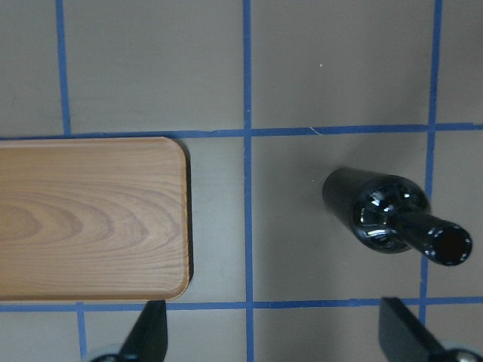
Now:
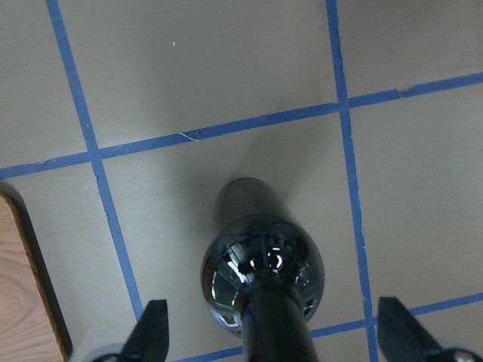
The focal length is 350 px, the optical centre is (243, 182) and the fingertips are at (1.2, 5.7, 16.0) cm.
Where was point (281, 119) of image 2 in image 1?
[384, 130]
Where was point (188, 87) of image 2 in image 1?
[322, 96]
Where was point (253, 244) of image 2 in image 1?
[388, 190]
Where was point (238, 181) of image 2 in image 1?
[345, 168]
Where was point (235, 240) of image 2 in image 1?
[374, 189]
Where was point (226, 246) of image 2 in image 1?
[368, 194]
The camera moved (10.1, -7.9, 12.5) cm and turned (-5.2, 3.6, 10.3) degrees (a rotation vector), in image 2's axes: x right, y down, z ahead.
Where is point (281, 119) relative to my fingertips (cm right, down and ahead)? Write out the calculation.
Same point in image 1: (384, 130)
Lens distortion: small
Corrected for the turn = (384, 130) rotated by (5.2, -3.6, -10.3) degrees = (347, 76)
Disparity in x = 347 - 281 = 66 px
Pixels from centre = 347 - 243 = 104 px
Depth = (focal length * move right - pixels from centre * move ahead) / disparity = (350 * 10.1 - 104 * 12.5) / 66 = (3535 - 1300) / 66 = 2235 / 66 = 33.9 cm
Right of the camera = (x - centre x) * depth / focal length = (281 - 243) * 33.9 / 350 = 3.7 cm
Down from the camera = (y - centre y) * depth / focal length = (119 - 182) * 33.9 / 350 = -6.1 cm
From the fingertips = (right, down, depth) - fingertips = (3.7, -6.1, 33.9) - (1.2, 5.7, 16.0) = (2.5, -11.8, 17.9) cm
Would closing now pinch that exact spot? no
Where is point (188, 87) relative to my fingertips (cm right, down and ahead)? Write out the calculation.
Same point in image 1: (322, 96)
Lens distortion: small
Corrected for the turn = (322, 96) rotated by (5.2, -3.6, -10.3) degrees = (281, 52)
Disparity in x = 281 - 188 = 93 px
Pixels from centre = 281 - 243 = 38 px
Depth = (focal length * move right - pixels from centre * move ahead) / disparity = (350 * 10.1 - 38 * 12.5) / 93 = (3535 - 475) / 93 = 3060 / 93 = 32.9 cm
Right of the camera = (x - centre x) * depth / focal length = (188 - 243) * 32.9 / 350 = -5.2 cm
Down from the camera = (y - centre y) * depth / focal length = (87 - 182) * 32.9 / 350 = -8.9 cm
From the fingertips = (right, down, depth) - fingertips = (-5.2, -8.9, 32.9) - (1.2, 5.7, 16.0) = (-6.4, -14.6, 16.9) cm
Would closing now pinch that exact spot? no
